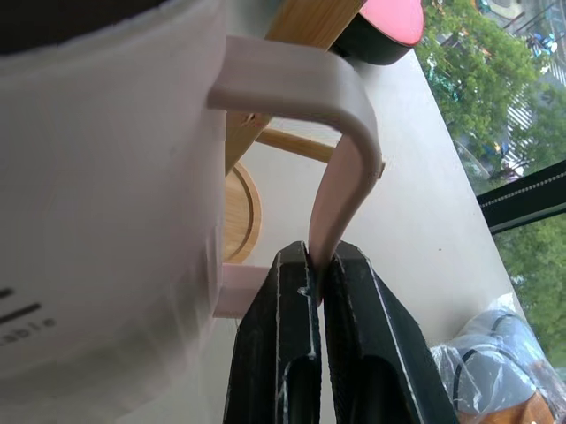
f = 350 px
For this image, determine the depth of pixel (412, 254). about 37.3 cm
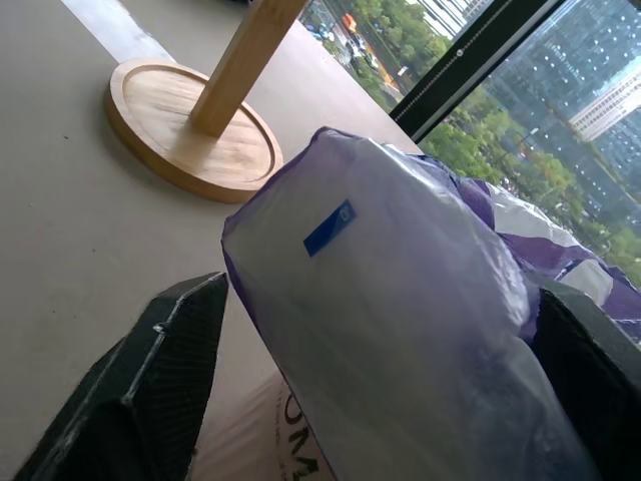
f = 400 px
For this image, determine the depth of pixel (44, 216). about 17.4 cm
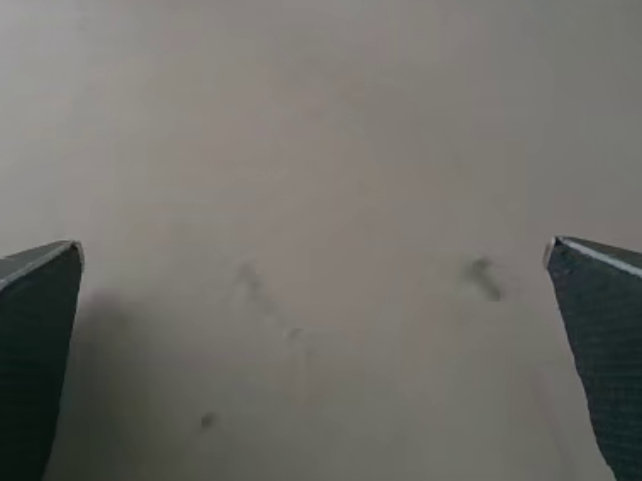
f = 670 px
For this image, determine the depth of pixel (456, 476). about 9.5 cm
